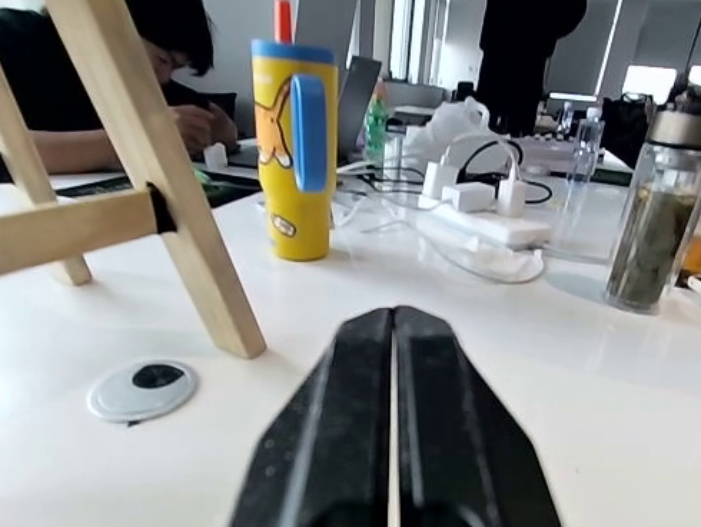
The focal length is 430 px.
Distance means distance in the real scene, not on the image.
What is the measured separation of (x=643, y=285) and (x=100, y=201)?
45.0 centimetres

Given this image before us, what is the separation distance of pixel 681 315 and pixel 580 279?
107mm

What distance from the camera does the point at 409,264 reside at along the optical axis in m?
0.509

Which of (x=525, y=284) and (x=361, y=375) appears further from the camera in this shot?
(x=525, y=284)

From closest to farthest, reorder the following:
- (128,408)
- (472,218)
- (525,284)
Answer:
(128,408) < (525,284) < (472,218)

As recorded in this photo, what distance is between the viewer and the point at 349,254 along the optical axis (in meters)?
0.536

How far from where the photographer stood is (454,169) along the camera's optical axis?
70.8 centimetres

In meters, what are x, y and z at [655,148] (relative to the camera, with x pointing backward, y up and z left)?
(-0.383, 0.103, -0.273)

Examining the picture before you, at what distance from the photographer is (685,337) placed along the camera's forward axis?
0.370 metres

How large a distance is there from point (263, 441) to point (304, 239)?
17.33 inches

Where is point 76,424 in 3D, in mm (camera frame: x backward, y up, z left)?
(-242, -89, 150)

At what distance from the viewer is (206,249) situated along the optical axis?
0.887 feet

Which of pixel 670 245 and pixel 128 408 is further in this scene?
pixel 670 245

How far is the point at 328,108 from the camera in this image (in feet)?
1.480

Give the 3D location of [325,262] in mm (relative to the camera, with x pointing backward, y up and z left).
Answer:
(-500, 0, 28)

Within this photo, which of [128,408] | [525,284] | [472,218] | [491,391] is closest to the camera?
[491,391]

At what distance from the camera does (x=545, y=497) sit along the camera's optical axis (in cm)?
5.3

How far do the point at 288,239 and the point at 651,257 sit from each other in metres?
0.370

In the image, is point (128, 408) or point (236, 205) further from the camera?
point (236, 205)

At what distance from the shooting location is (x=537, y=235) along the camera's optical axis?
584 mm

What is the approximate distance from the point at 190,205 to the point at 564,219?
665 mm

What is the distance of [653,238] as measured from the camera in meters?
0.396

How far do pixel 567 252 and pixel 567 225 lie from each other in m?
0.166
